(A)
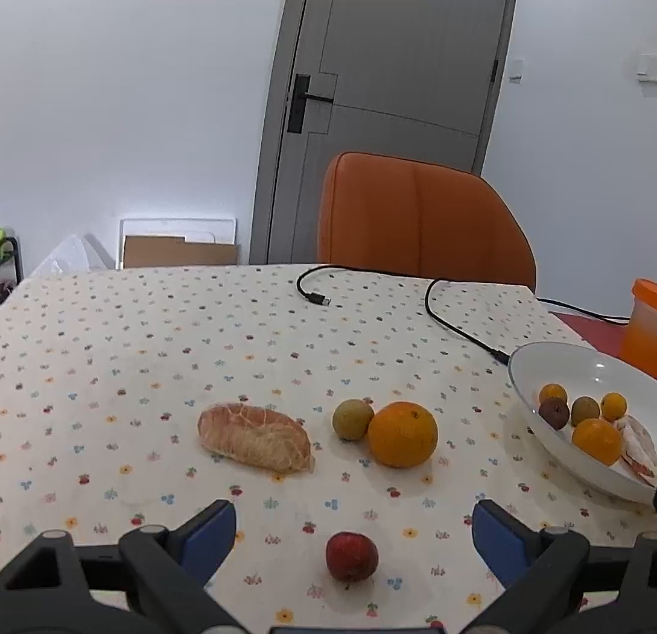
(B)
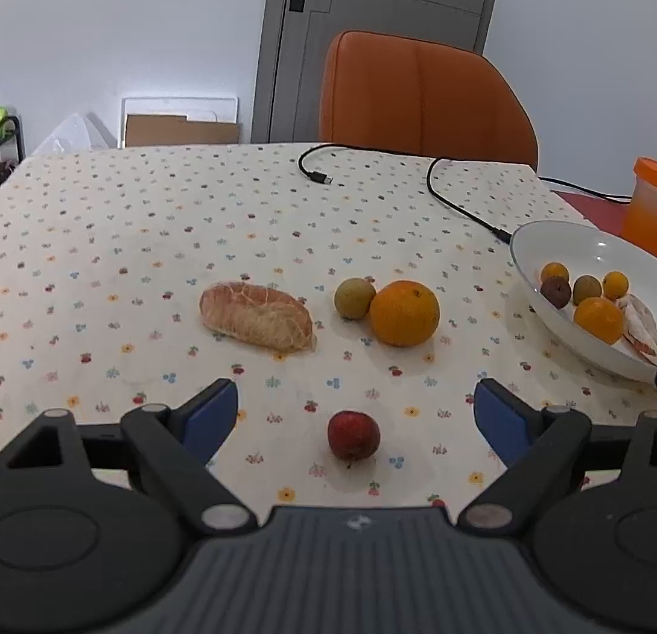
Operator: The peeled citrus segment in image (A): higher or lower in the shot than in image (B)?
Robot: lower
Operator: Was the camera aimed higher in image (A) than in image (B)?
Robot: yes
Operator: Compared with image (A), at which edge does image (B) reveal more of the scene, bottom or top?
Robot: bottom
